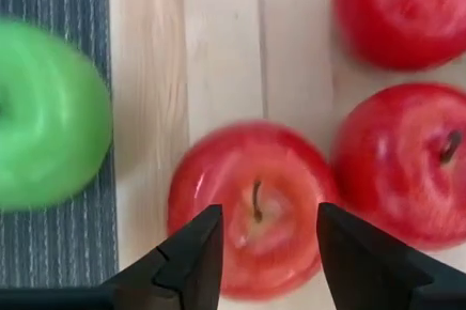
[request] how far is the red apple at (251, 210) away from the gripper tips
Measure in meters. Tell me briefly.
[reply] It measures 0.025 metres.
